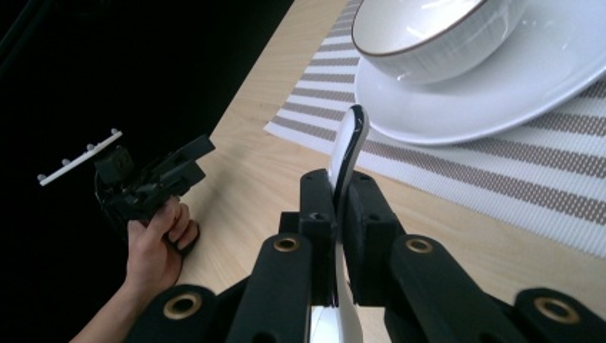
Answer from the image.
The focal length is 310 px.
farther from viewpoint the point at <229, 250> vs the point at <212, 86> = the point at <212, 86>
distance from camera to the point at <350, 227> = 0.09 m
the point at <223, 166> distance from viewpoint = 0.46 m
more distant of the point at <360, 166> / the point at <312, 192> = the point at <360, 166>
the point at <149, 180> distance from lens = 0.36 m
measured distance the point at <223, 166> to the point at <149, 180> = 0.12 m
